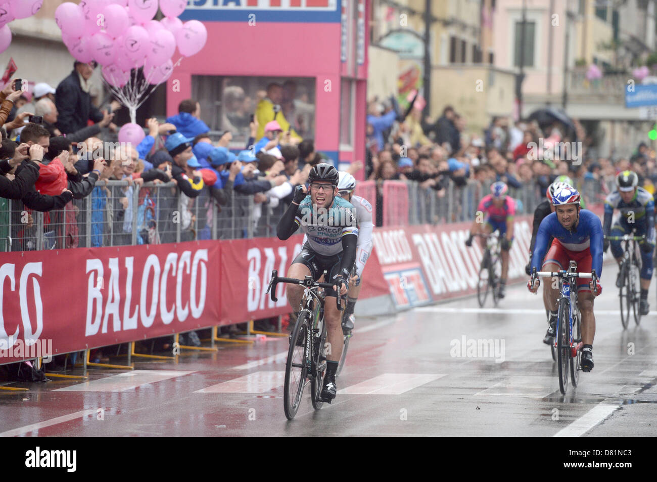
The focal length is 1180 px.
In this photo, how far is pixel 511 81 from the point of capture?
162 feet

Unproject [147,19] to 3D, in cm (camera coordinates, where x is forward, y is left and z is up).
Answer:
(1490, 229, 279)

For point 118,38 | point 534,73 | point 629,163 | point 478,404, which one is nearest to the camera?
point 478,404

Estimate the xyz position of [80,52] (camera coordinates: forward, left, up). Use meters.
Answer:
(14.36, 3.02, 2.30)

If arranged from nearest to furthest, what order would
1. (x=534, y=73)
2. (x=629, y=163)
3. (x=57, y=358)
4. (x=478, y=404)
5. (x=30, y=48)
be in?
1. (x=478, y=404)
2. (x=57, y=358)
3. (x=30, y=48)
4. (x=629, y=163)
5. (x=534, y=73)

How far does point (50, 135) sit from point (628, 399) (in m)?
6.62

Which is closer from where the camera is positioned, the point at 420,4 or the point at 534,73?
the point at 420,4

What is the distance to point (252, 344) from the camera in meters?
14.8

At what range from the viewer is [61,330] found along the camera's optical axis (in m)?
11.6

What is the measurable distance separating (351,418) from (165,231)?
4.82 m

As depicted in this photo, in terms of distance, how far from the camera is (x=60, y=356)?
39.9 ft

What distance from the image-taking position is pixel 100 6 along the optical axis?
14156 millimetres

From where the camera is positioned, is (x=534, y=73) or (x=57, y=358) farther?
(x=534, y=73)

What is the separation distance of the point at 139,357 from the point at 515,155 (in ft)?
58.2

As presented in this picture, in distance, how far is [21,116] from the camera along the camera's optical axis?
462 inches

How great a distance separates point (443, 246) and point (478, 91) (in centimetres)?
2328

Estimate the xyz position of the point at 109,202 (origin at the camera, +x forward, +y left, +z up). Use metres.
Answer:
(12.50, 2.33, 0.41)

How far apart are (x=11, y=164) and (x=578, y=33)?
195 ft

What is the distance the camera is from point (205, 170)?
14.4 m

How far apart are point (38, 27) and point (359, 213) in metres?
10.3

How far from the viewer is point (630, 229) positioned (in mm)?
16688

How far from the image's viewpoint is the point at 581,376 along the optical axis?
477 inches

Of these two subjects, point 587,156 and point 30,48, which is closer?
point 30,48
